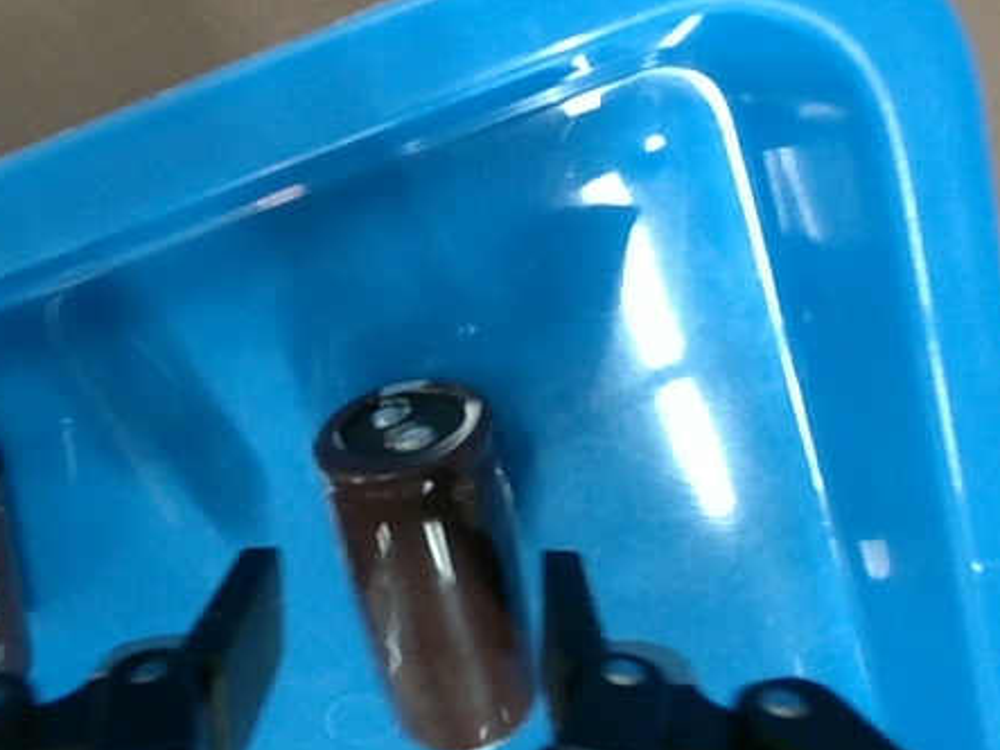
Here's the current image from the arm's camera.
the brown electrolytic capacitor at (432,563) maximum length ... 63mm
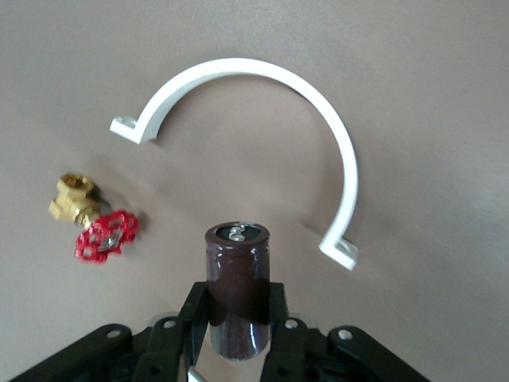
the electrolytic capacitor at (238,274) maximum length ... 66mm
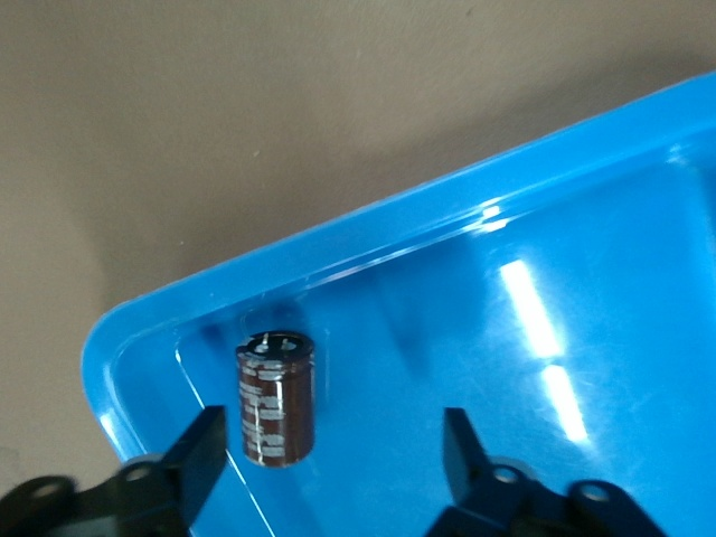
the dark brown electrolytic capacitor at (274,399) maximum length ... 48mm
